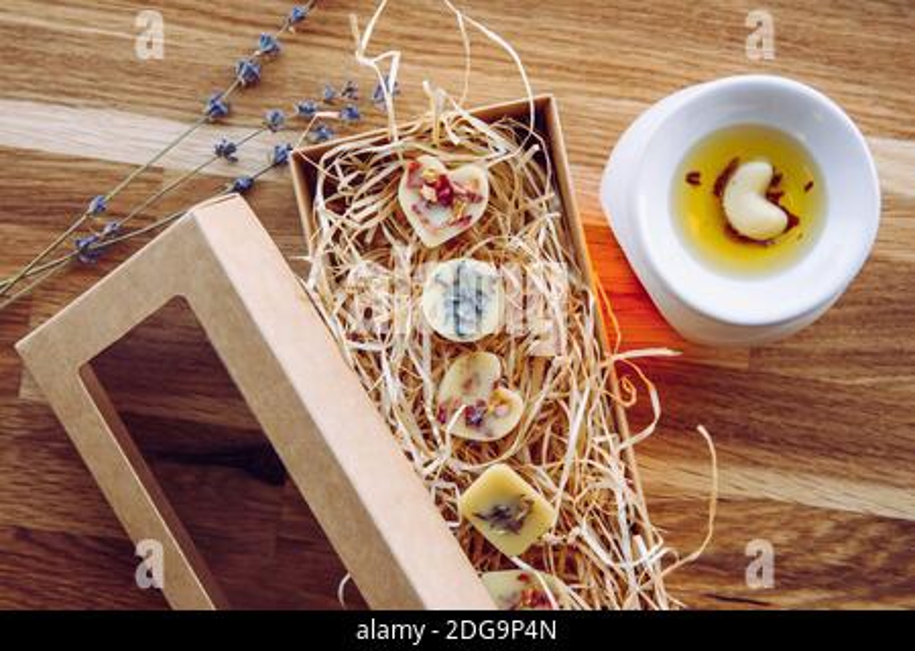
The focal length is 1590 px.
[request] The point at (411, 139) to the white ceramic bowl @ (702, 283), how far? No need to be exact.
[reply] 129 millimetres
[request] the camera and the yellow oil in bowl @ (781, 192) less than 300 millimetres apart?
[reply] No
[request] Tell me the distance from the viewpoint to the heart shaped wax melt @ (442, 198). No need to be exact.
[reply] The heart shaped wax melt @ (442, 198) sits about 628 millimetres away.
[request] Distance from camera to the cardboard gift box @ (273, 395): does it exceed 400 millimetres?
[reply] Yes
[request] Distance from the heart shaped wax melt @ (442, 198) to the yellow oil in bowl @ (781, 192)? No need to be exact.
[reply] Around 136 millimetres, point to point.
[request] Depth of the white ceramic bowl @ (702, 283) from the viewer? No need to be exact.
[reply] About 618 millimetres.
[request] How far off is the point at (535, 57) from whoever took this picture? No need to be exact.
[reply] Estimated at 670 millimetres.
